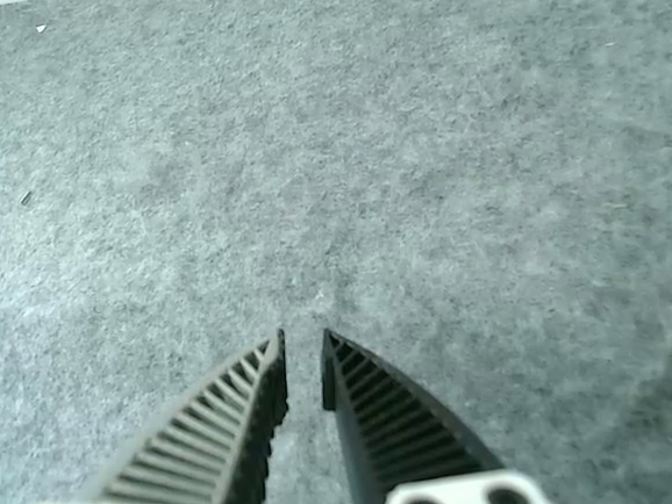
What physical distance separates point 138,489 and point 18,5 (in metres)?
0.317

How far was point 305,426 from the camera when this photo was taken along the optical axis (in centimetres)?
17.5

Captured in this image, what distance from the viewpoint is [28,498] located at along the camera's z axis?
7.50 inches

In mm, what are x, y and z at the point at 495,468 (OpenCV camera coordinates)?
(25, 33, 82)

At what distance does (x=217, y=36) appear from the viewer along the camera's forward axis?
0.254 metres

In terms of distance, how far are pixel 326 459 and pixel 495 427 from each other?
0.054 metres

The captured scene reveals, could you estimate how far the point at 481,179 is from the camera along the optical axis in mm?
186

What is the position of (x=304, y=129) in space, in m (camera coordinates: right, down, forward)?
(-0.013, -0.050, 0.215)

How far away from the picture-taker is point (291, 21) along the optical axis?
0.804ft

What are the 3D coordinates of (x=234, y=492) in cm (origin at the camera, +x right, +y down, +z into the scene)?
(-1.6, 3.7, 8.2)

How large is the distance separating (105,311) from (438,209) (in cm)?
13.6

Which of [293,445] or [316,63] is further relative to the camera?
[316,63]

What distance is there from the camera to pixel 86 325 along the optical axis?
21.1cm

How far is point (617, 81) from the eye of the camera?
0.189m

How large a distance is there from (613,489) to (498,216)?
8.7 cm

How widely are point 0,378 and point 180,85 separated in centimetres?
14.7

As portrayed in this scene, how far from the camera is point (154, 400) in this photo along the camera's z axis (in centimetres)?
19.0

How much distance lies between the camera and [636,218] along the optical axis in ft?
0.560

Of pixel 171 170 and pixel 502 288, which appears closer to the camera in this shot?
pixel 502 288

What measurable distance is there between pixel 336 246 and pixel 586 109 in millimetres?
100

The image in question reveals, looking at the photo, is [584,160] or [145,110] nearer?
[584,160]
